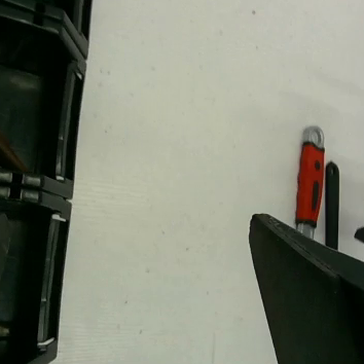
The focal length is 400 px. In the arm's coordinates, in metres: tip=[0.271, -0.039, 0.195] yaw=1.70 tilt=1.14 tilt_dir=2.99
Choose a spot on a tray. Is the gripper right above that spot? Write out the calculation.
Tray: at (70, 121)
Going straight down, the gripper lands at: (9, 236)
Error right in the picture ≈ 0.036 m
Error up in the picture ≈ 0.091 m
Picture right, in the arm's axes = (cos(yaw), sin(yaw)) = (cos(1.70), sin(1.70)) = (-0.129, 0.992)
Picture up, in the arm's axes = (-sin(yaw), cos(yaw)) = (-0.992, -0.129)
Move = error right × picture right + error up × picture up = 0.036 × (-0.129, 0.992) + 0.091 × (-0.992, -0.129) = (-0.095, 0.024) m
Target = tip + move = (0.271, -0.039) + (-0.095, 0.024) = (0.176, -0.015) m
Distance to move = √((-0.095)² + 0.024²) = 0.098 m
Lined up (within 0.02 m)? 0.098 ≥ 0.02, so no
